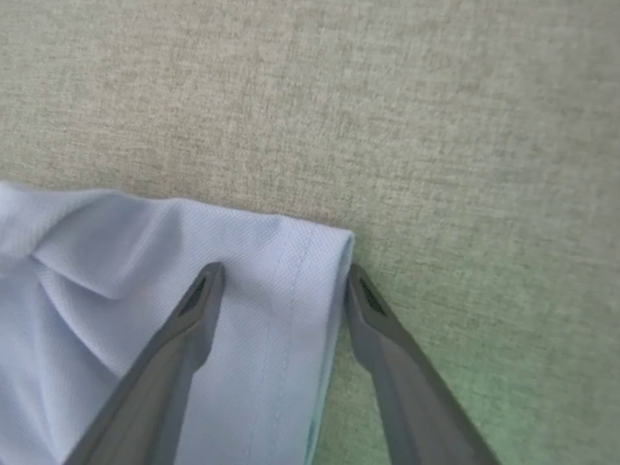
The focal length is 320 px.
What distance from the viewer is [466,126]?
0.285ft

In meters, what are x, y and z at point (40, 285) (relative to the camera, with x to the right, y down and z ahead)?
(-0.091, 0.018, 0.099)

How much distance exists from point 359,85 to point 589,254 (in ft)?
0.241

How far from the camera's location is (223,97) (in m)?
0.096

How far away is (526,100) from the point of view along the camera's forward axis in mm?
85

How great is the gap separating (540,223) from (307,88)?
72mm

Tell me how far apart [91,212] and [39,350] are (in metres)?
0.052

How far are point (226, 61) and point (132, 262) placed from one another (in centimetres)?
7.0

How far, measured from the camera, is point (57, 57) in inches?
4.16

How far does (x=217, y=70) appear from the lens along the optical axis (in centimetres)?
9.7

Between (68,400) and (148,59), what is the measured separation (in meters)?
0.115

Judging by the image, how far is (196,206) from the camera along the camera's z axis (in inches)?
3.78

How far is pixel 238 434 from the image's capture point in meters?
0.095

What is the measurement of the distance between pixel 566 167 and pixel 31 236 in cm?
14.6

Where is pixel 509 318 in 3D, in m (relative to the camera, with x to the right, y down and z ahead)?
(0.052, 0.022, 0.086)

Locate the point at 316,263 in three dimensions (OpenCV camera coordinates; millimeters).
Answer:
(2, 9, 88)

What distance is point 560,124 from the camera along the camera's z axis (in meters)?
0.084

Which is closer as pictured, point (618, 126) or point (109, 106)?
point (618, 126)

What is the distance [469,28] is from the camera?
0.285 feet
